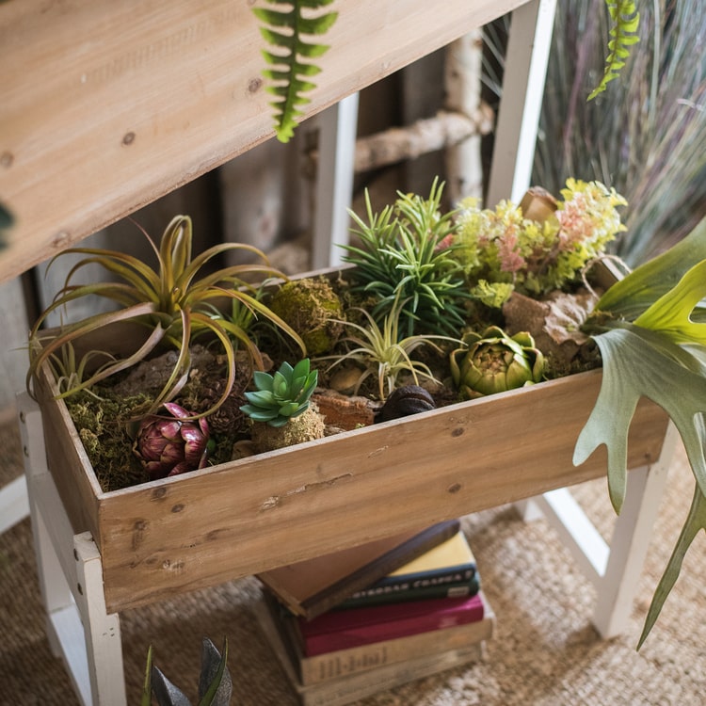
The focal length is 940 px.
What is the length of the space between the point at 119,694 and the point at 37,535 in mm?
318

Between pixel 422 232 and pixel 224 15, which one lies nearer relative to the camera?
pixel 224 15

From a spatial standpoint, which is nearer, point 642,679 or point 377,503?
point 377,503

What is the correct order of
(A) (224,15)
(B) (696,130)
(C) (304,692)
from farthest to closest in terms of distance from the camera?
(B) (696,130) → (C) (304,692) → (A) (224,15)

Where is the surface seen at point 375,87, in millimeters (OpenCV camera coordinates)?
(51, -617, 2170)

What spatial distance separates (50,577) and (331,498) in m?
0.58

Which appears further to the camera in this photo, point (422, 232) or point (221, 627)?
point (221, 627)

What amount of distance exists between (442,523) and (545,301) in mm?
398

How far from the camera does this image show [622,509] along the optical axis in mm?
1455

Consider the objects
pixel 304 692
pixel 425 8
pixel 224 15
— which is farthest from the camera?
pixel 304 692

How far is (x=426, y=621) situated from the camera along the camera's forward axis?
1450 mm

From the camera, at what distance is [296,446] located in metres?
1.06

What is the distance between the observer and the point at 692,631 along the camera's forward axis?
1.62 m

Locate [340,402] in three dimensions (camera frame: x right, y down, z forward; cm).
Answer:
(-2, 6, 116)

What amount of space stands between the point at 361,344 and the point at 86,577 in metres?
0.45

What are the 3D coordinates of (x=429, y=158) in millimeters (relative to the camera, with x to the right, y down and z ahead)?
(182, -460, 2215)

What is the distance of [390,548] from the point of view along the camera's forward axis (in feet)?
4.72

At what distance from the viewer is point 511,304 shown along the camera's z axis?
1297 mm

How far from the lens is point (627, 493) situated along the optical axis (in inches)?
55.9

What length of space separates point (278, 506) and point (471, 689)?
0.60 m

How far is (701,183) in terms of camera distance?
2178mm

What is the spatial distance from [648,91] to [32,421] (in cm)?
131

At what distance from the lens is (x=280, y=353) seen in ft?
4.16
